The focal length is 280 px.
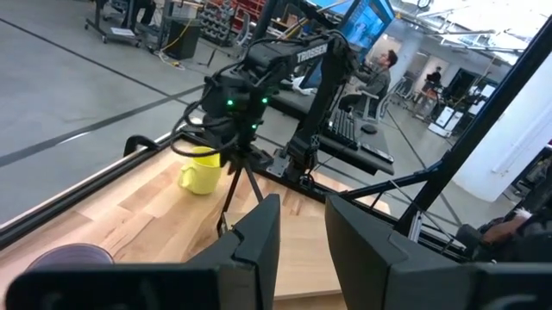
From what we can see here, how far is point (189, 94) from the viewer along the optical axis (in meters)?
3.659

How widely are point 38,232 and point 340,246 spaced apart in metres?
0.551

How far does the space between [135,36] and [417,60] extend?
201.91 inches

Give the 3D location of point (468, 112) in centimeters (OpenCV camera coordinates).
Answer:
(343.5, -82.5, 498.9)

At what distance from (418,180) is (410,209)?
9.8 centimetres

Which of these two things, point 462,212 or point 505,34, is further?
point 505,34

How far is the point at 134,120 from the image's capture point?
105.92 inches

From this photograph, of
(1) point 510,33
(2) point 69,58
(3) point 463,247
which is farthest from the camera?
(1) point 510,33

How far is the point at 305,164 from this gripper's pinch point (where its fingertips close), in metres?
0.733

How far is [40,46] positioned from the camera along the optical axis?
325.8cm

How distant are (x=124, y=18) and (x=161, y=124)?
3.118 metres

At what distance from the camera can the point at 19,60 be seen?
2.845m

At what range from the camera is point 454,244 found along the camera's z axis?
2.930 feet

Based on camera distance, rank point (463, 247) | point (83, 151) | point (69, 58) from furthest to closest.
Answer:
point (69, 58), point (83, 151), point (463, 247)

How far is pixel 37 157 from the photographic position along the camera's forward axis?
1887mm

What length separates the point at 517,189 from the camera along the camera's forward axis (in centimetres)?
447.7

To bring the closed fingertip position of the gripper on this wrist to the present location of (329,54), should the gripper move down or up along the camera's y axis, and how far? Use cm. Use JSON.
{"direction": "up", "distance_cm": 26.2}

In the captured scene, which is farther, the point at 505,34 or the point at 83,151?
the point at 505,34

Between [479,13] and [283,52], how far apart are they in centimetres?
591.4

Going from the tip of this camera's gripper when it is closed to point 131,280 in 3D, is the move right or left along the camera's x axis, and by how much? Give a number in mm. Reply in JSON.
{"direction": "left", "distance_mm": 29}

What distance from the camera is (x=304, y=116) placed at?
45.10 inches

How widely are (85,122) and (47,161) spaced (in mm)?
596

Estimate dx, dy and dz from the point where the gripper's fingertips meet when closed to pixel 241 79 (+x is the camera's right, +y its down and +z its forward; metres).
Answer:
(-0.071, -0.147, 0.346)

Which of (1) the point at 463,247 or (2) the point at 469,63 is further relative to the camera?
(2) the point at 469,63

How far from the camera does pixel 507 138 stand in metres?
3.796

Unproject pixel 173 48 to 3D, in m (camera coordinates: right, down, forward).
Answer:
(-1.834, -1.921, 4.870)

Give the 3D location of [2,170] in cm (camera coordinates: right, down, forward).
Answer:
(-170.4, 7.5, 170.7)
